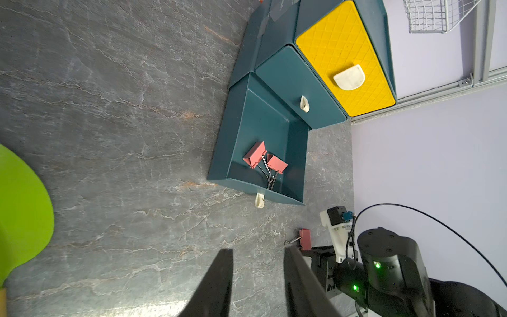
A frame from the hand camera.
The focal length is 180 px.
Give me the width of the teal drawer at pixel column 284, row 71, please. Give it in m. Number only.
0.068
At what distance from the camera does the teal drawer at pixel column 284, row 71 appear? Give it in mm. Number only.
270
